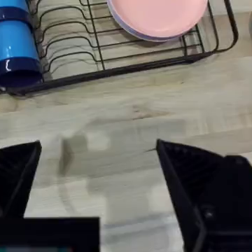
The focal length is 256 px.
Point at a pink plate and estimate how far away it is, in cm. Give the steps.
Pixel: (159, 15)
Edge pixels: (116, 21), (198, 21)
Size in the image = 198 - 116 = 82 px
Real size ≈ 13.7 cm
Depth = focal length * real size / size in the image = 256 * 13.7 / 82 = 42.8 cm
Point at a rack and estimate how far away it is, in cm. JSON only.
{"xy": [99, 56], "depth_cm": 47.3}
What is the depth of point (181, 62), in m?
0.48
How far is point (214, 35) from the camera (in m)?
0.49
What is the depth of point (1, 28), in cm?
37.8
